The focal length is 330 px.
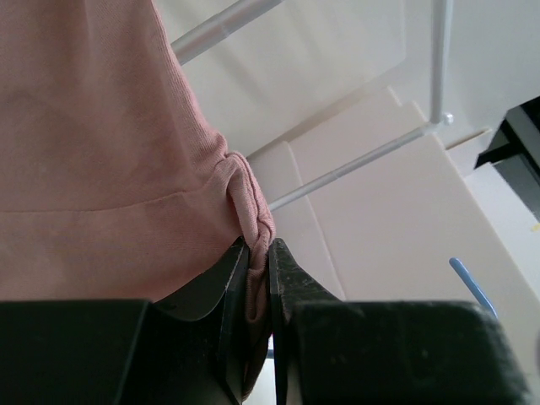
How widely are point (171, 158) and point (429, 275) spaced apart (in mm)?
762

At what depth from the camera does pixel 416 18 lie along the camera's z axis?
77.4 centimetres

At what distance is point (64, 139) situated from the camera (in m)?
0.17

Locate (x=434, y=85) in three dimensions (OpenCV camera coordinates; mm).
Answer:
(272, -205, 551)

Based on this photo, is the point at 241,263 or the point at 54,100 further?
the point at 54,100

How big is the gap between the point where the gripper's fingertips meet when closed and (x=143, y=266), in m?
0.06

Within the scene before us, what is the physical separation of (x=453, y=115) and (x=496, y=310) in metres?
0.86

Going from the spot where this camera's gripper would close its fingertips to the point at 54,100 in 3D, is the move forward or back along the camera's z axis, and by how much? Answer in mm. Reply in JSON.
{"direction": "forward", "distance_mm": 26}

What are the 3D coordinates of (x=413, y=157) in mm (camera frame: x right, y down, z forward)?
(364, -128, 847)

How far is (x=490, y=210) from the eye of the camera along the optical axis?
71.91 inches

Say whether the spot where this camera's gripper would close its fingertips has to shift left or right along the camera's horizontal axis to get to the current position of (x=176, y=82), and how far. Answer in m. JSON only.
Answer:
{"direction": "left", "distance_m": 0.036}

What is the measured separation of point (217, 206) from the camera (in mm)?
142

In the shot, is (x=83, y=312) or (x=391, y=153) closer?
(x=83, y=312)

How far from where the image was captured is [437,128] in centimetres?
67.7

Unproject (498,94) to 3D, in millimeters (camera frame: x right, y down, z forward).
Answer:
(865, -433, 1251)

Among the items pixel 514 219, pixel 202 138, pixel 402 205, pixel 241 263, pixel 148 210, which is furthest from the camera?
pixel 514 219

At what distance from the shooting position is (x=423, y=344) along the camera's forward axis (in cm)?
3.1

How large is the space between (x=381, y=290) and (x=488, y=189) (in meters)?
1.46

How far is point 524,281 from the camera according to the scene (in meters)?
0.69

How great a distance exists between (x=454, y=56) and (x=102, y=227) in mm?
1087

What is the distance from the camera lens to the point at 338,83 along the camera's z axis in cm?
88.5

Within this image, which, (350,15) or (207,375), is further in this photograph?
(350,15)

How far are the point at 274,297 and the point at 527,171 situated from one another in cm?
403.5

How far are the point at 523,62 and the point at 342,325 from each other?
145.7 centimetres

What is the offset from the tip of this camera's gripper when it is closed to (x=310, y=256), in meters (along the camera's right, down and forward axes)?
(0.109, 0.117, 0.754)

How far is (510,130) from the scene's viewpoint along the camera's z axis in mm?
3382

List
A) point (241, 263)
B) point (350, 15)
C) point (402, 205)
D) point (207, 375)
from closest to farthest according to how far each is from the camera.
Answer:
1. point (207, 375)
2. point (241, 263)
3. point (350, 15)
4. point (402, 205)
